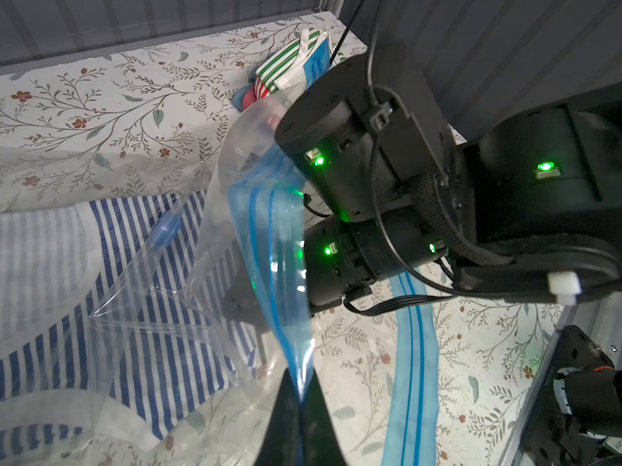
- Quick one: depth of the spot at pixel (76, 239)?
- about 25.9 centimeters
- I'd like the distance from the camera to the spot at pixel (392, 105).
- about 10.0 centimeters
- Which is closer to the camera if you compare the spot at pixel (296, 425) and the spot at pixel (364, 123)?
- the spot at pixel (296, 425)
